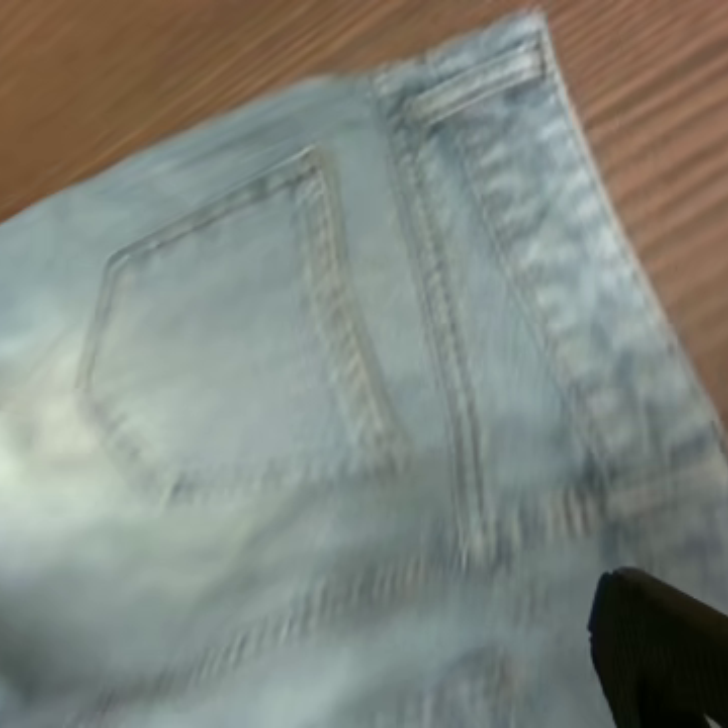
Straight-line range from the fingertips to the denim at <278, 405>: eighteen centimetres.
